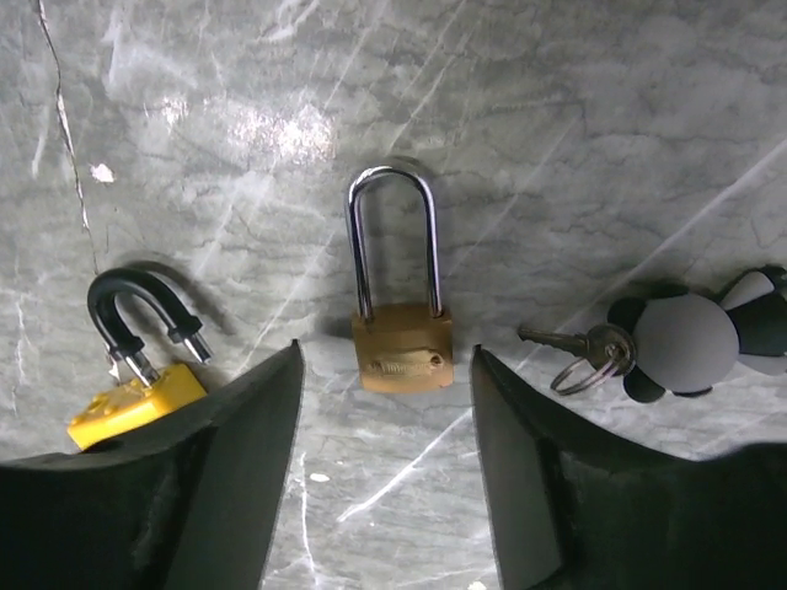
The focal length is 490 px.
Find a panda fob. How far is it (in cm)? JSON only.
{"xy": [689, 344], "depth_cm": 12.6}
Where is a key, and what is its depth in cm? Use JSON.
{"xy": [556, 338], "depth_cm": 14.4}
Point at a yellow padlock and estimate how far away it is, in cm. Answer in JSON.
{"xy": [129, 403], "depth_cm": 16.3}
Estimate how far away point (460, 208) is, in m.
0.131
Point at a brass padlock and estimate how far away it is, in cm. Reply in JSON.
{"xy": [401, 350], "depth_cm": 14.7}
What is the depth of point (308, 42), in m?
0.113
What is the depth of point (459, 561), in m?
0.232
